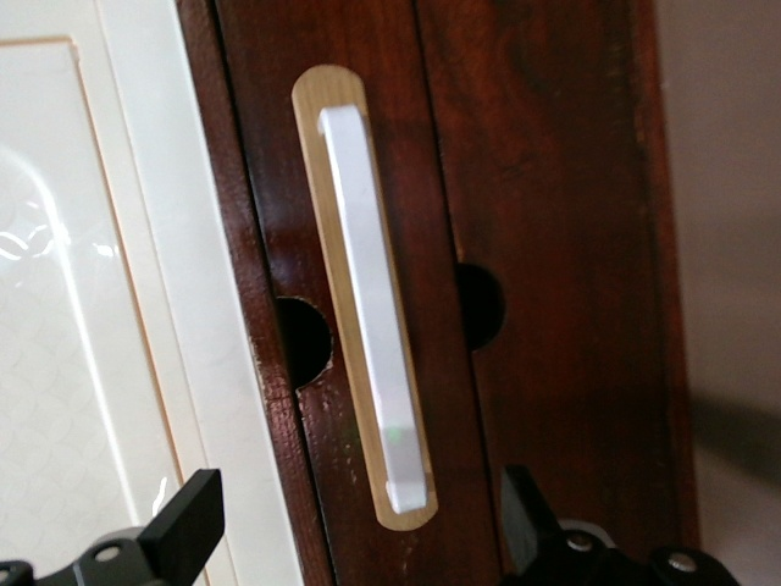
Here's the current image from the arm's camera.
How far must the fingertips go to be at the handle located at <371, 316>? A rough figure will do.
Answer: 5 cm
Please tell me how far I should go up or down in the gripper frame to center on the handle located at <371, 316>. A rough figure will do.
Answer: up 4 cm
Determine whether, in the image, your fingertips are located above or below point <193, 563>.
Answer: above
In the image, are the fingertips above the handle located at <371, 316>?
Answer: no
